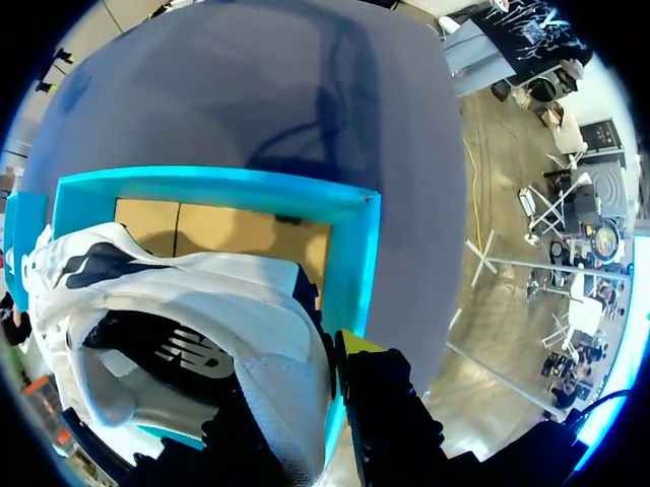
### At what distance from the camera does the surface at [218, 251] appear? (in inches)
10.0

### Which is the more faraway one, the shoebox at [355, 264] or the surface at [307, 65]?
surface at [307, 65]

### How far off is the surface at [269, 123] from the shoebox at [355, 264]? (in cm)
23.8

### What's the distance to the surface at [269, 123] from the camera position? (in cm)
26.1

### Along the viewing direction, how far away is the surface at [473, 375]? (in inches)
52.2

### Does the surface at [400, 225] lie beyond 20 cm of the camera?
yes

